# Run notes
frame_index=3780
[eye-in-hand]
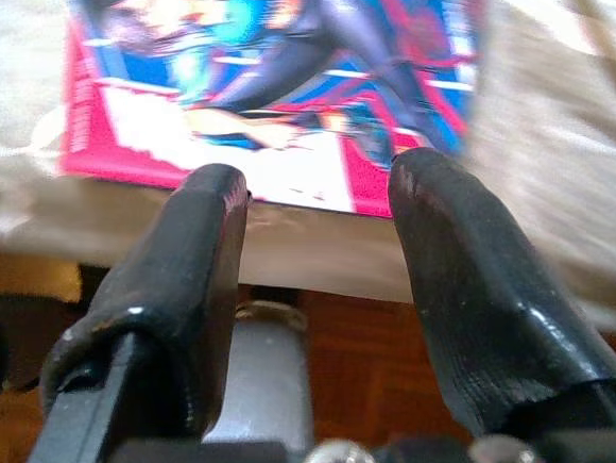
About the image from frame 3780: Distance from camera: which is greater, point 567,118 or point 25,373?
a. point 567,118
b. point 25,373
b
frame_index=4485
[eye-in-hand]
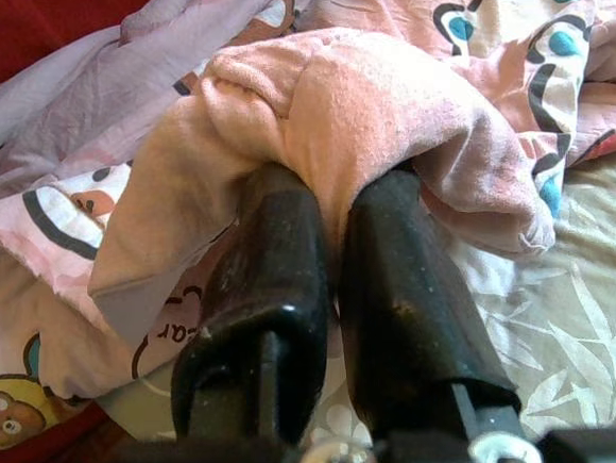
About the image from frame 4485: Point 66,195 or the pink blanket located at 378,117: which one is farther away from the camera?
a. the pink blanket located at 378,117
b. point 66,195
b
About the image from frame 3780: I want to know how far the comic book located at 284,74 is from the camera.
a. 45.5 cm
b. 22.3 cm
b
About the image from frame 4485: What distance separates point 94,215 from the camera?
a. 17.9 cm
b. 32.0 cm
b
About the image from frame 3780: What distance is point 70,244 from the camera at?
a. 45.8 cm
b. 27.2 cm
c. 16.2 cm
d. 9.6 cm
b
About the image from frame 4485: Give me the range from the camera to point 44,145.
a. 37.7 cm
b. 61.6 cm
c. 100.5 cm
a
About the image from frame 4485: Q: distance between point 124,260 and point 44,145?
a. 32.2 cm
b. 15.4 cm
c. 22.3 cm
a
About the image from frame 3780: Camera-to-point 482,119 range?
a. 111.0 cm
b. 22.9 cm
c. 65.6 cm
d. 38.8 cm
b
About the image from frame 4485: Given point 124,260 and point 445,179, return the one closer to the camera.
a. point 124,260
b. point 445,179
b
